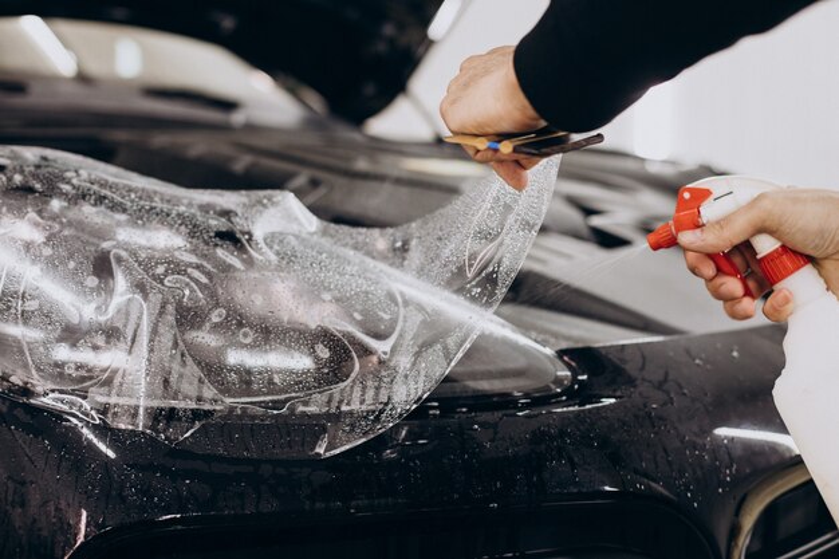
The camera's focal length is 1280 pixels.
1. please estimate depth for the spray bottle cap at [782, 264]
It's 0.877 metres away.
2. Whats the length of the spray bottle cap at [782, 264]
0.032 metres end to end.
